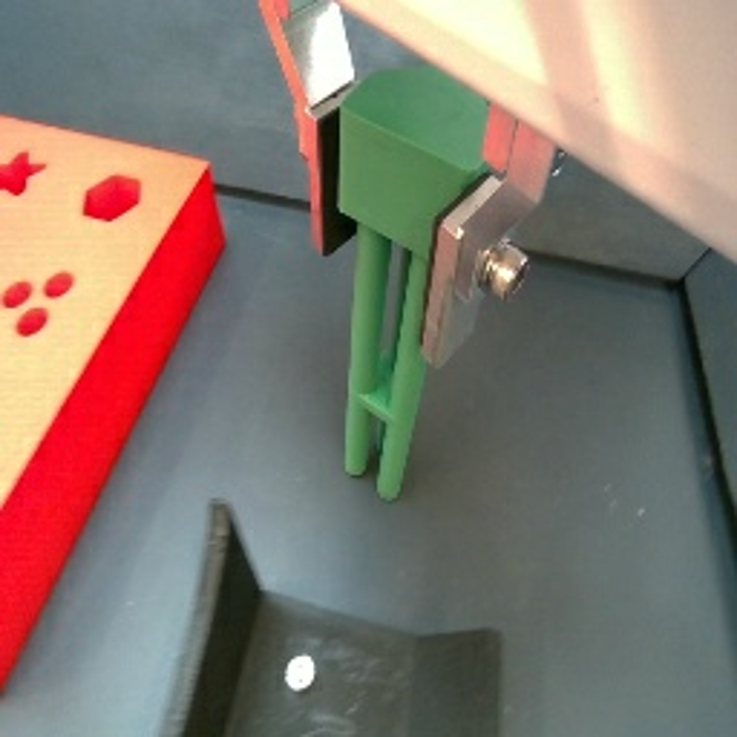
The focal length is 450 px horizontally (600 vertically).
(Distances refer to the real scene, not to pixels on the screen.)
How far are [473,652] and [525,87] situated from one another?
150 millimetres

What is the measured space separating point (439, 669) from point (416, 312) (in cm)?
10.7

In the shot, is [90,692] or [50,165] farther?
[50,165]

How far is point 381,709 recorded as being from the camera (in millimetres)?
183

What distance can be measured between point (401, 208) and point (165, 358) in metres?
0.190

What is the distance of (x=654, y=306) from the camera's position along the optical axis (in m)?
0.297

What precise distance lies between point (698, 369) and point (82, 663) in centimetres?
35.0

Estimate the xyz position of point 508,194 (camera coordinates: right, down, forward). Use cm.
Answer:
(3.8, -3.4, 11.6)

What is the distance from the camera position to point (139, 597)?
209mm

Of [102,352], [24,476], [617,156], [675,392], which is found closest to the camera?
[617,156]

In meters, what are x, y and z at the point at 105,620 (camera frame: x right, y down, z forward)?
(-0.117, 0.086, 0.205)

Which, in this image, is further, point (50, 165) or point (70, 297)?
point (50, 165)

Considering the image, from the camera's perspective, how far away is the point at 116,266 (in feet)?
0.789

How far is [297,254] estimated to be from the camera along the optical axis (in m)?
0.319

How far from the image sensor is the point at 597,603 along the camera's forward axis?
8.22 inches

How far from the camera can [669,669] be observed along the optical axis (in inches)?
7.70

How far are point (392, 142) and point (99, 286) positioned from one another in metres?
0.180

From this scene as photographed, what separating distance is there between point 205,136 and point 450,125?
0.265 meters

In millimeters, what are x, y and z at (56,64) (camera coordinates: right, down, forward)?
(-242, -183, 355)

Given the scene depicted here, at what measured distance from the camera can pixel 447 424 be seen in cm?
25.4

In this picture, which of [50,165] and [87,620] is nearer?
[87,620]

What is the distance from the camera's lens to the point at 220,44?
12.94 inches

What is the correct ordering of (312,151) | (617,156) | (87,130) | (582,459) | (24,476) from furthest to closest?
(87,130) > (582,459) > (24,476) > (312,151) > (617,156)
